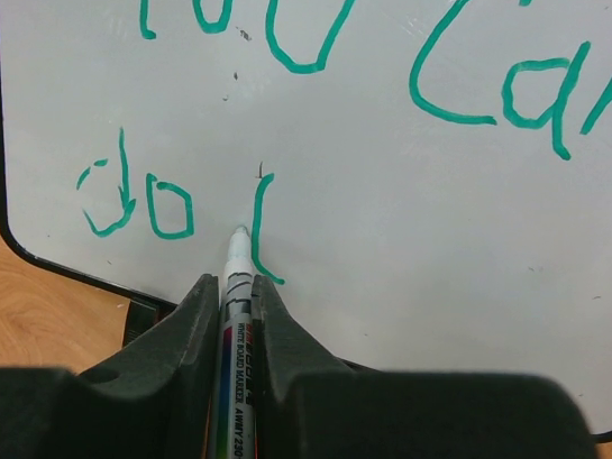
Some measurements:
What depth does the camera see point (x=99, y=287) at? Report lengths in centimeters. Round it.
23
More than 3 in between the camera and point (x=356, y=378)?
no
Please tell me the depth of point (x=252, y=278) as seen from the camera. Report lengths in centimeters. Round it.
14
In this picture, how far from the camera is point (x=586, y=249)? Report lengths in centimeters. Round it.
20
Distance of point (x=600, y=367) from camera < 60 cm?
yes
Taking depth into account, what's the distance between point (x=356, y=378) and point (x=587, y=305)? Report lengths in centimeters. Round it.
21
